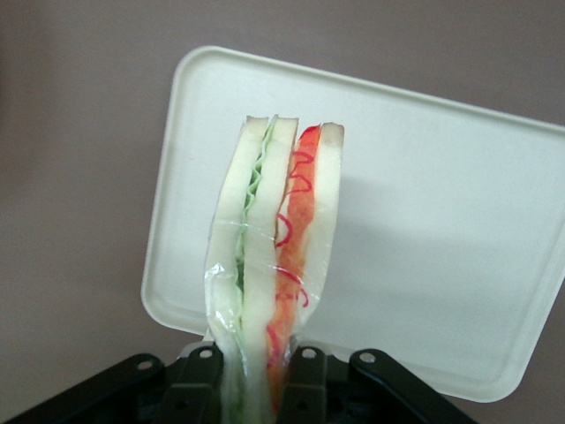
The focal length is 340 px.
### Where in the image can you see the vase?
not in this picture

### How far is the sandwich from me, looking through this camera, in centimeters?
12.6 cm

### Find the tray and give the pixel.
<442, 238>

